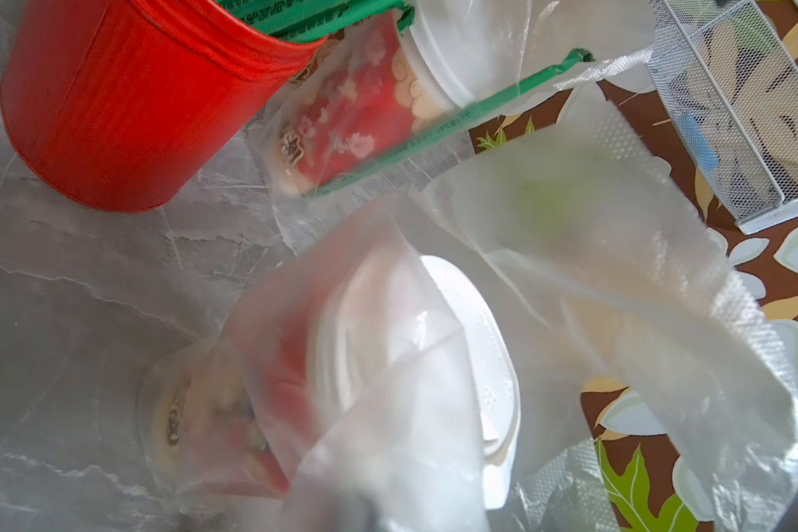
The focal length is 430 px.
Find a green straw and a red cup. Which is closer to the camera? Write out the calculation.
Green straw: pixel (477, 111), depth ≈ 26.5 cm
Red cup: pixel (138, 74), depth ≈ 17.2 cm
Compare the depths: 17.2 < 26.5
Closer to the camera: red cup
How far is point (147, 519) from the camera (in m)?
0.223
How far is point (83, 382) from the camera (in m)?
0.221
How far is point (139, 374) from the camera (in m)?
0.241
